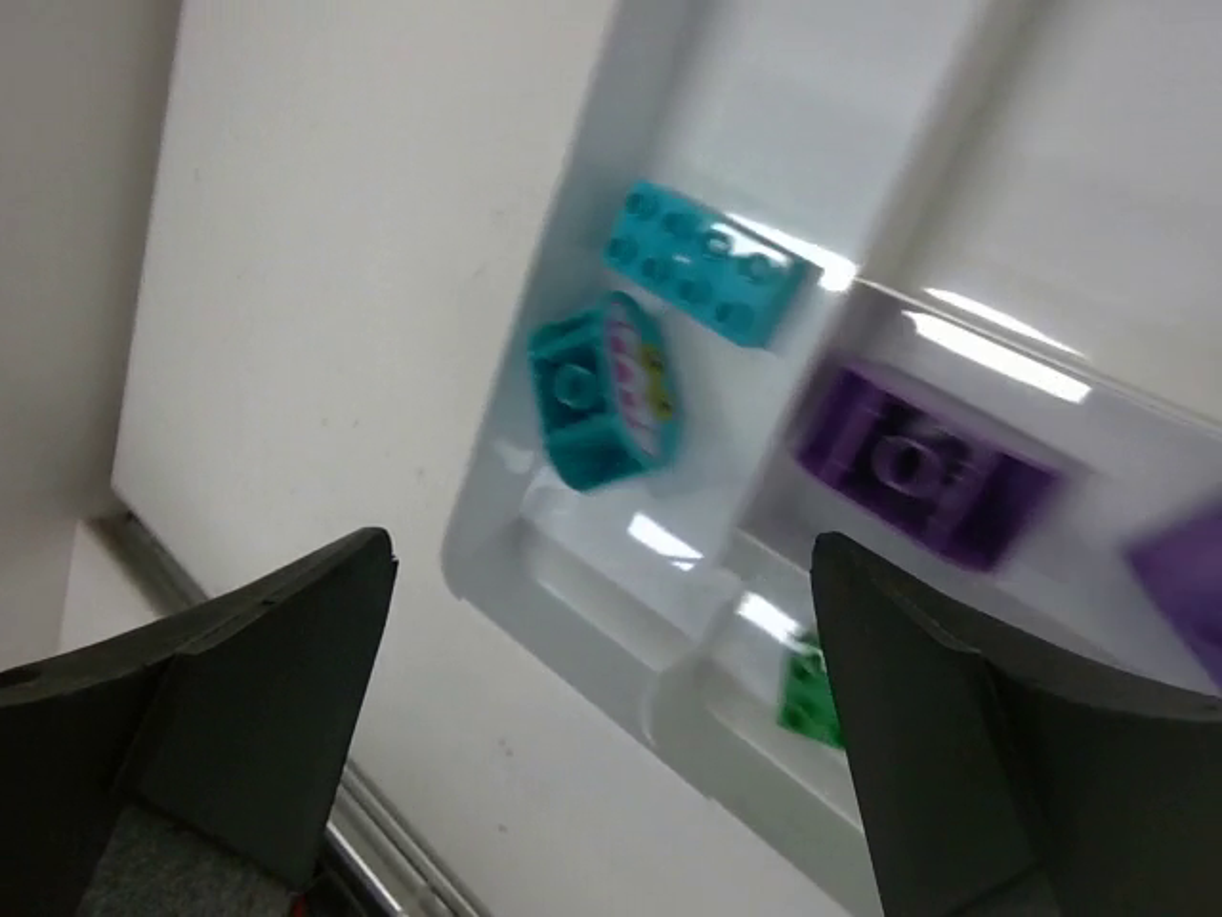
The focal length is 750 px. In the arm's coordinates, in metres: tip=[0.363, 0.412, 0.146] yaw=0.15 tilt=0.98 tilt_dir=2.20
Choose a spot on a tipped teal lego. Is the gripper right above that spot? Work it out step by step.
Tipped teal lego: pixel (602, 392)
Where the gripper would land: (809, 501)
Offset right in the image ≈ -0.054 m
Offset up in the image ≈ 0.035 m
Image right, in the arm's axes = (cos(yaw), sin(yaw)) = (cos(0.15), sin(0.15)) = (0.989, 0.149)
Image up, in the arm's axes = (-sin(yaw), cos(yaw)) = (-0.149, 0.989)
Move = offset right × image right + offset up × image up = -0.054 × (0.989, 0.149) + 0.035 × (-0.149, 0.989) = (-0.059, 0.027) m
New position = tip + move = (0.363, 0.412) + (-0.059, 0.027) = (0.304, 0.439) m
Distance to move = √((-0.059)² + 0.027²) = 0.065 m
Lined up (within 0.02 m)? 0.065 ≥ 0.02, so no
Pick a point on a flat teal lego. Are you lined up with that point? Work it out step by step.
Flat teal lego: pixel (707, 264)
Where the gripper would land: (809, 501)
Offset right in the image ≈ -0.027 m
Offset up in the image ≈ 0.075 m
Image right, in the arm's axes = (cos(yaw), sin(yaw)) = (cos(0.15), sin(0.15)) = (0.989, 0.149)
Image up, in the arm's axes = (-sin(yaw), cos(yaw)) = (-0.149, 0.989)
Move = offset right × image right + offset up × image up = -0.027 × (0.989, 0.149) + 0.075 × (-0.149, 0.989) = (-0.038, 0.070) m
New position = tip + move = (0.363, 0.412) + (-0.038, 0.070) = (0.325, 0.482) m
Distance to move = √((-0.038)² + 0.070²) = 0.080 m
Lined up (within 0.02 m)? 0.080 ≥ 0.02, so no
